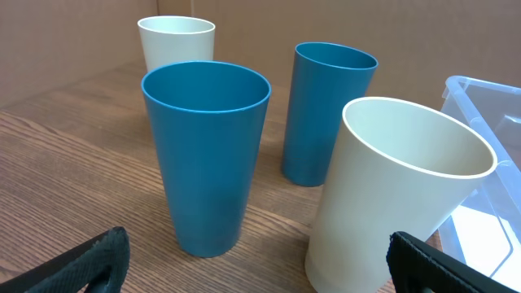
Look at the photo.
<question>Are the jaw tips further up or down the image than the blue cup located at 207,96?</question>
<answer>The jaw tips are further down in the image.</answer>
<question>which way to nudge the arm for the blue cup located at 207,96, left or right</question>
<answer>Confirmed: left.</answer>
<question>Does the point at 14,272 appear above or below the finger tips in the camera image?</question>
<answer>The point at 14,272 appears below the finger tips in the camera image.</answer>
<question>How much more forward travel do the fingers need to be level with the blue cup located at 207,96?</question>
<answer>About 16.2 cm, forward only.</answer>
